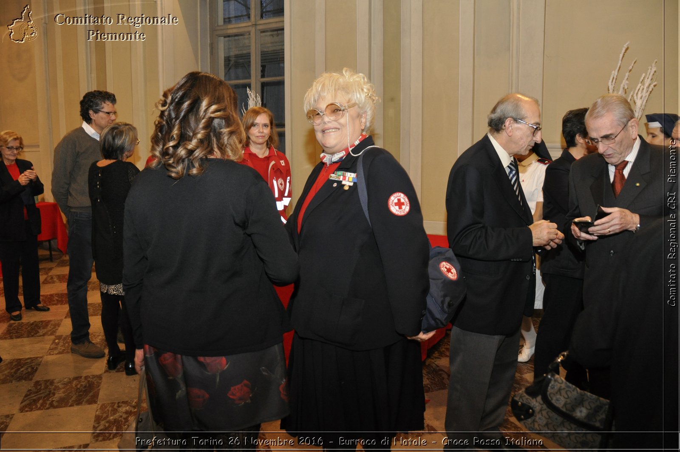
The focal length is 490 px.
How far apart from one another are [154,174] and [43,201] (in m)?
7.29

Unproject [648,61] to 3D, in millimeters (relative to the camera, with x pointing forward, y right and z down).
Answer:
(4102, 2579, -1370)

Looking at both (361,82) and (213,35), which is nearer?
(361,82)

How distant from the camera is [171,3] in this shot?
6441 mm

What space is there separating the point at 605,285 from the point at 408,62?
3.78m

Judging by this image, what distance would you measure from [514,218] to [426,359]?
1684 mm

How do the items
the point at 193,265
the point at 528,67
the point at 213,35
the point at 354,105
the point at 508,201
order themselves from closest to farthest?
the point at 193,265, the point at 354,105, the point at 508,201, the point at 528,67, the point at 213,35

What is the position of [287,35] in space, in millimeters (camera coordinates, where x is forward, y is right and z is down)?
(5504, -593, -2139)

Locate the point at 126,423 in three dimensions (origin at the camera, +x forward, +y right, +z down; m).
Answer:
(2.81, -1.22, 1.13)

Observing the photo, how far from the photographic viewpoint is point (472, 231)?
2.12 meters

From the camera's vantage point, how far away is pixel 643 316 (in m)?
1.52

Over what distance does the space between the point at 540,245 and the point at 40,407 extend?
303cm

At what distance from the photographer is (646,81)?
13.4ft

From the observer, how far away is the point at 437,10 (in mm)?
4727

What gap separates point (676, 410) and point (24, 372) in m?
3.90

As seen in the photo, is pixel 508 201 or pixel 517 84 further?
pixel 517 84

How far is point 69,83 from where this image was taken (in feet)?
23.5

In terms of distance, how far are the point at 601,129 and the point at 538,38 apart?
275 cm

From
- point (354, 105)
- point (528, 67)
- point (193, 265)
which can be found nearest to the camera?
point (193, 265)

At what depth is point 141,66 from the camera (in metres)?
6.56

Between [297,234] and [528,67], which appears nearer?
[297,234]

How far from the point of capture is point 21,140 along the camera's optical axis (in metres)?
4.65

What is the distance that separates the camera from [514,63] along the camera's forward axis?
4418 mm
